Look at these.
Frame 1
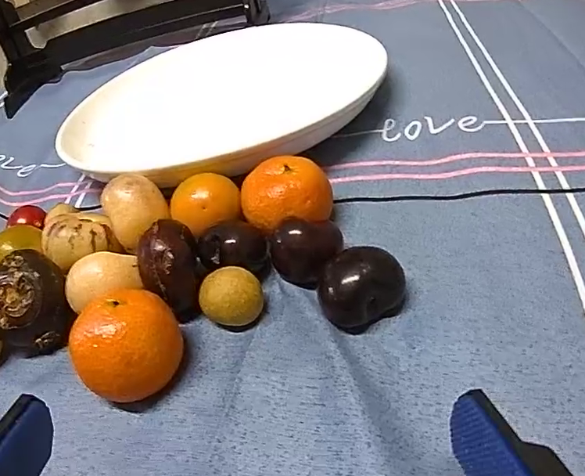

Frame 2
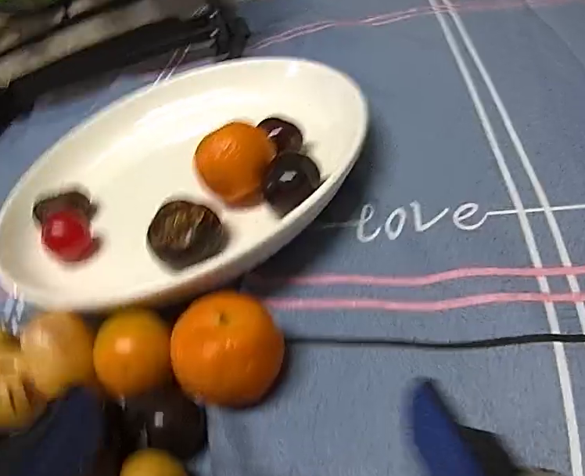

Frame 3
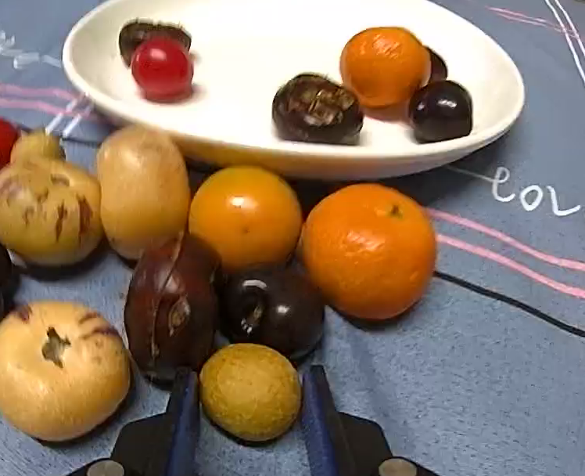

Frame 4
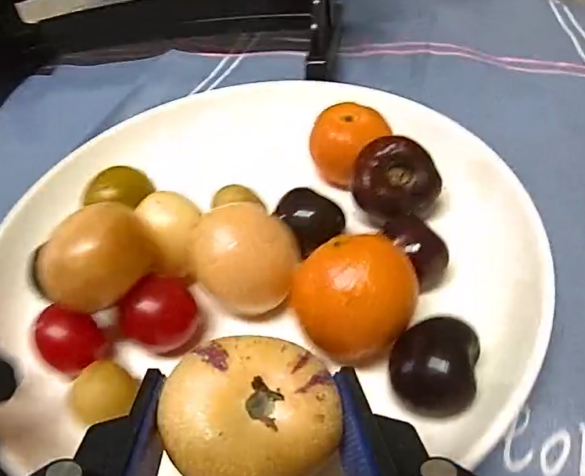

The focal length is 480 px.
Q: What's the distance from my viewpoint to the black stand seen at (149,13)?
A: 38.6 centimetres from the camera.
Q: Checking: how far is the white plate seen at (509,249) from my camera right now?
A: 18.7 centimetres.
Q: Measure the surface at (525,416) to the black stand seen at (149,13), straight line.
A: Estimated: 41.3 centimetres.
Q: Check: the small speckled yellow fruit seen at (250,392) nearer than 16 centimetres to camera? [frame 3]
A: yes
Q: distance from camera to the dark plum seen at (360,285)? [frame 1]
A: 18.0 centimetres from the camera.
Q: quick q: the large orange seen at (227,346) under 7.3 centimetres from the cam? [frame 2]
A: no
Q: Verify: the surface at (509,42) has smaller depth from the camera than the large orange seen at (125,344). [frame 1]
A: no
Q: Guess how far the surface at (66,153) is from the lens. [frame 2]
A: Its depth is about 35.6 centimetres.
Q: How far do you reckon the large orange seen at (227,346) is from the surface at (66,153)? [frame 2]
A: Best guess: 26.8 centimetres.
